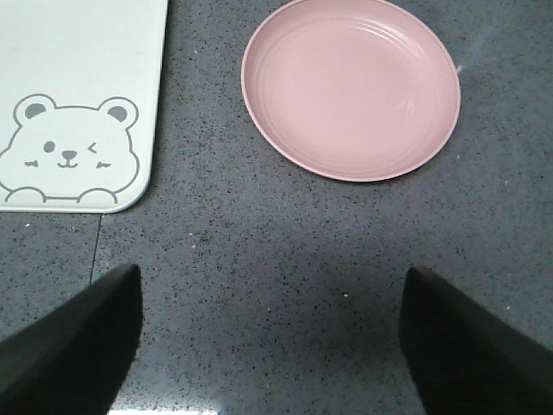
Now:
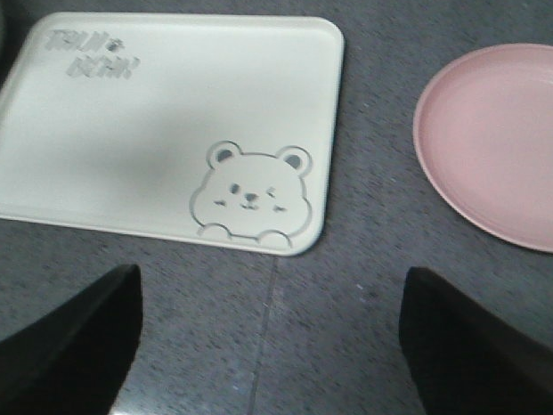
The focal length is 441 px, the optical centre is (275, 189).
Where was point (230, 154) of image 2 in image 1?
[42, 109]
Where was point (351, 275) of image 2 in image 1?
[182, 225]
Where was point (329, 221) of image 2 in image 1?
[159, 173]
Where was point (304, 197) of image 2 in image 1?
[131, 150]
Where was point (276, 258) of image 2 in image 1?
[100, 217]
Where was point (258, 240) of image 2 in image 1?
[79, 199]
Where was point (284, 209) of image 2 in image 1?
[108, 165]
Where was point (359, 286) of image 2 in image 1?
[190, 233]
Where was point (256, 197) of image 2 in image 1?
[74, 154]
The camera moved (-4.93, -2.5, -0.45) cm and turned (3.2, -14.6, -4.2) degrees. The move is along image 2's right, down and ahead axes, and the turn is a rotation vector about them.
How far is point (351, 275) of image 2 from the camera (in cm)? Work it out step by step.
Same point in image 1: (182, 225)
Lens distortion: small
With the camera's turn undone = (182, 225) rotated by (-3.2, 14.6, 4.2) degrees = (292, 246)
Shift in x = 292 - 351 = -59 px
Pixels from centre = 292 - 275 = 17 px
Depth = (focal length · move right - pixels from centre · move ahead) / shift = (441 · (-4.93) - 17 · (-0.45)) / (-59) = (-2174.13 - (-7.65)) / (-59) = -2166.48 / (-59) = 36.7 cm
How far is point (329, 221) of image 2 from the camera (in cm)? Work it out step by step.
Same point in image 1: (159, 173)
Lens distortion: small
With the camera's turn undone = (159, 173) rotated by (-3.2, 14.6, 4.2) degrees = (274, 194)
Shift in x = 274 - 329 = -55 px
Pixels from centre = 274 - 275 = -1 px
Depth = (focal length · move right - pixels from centre · move ahead) / shift = (441 · (-4.93) - (-1) · (-0.45)) / (-55) = (-2174.13 - 0.45) / (-55) = -2174.58 / (-55) = 39.5 cm
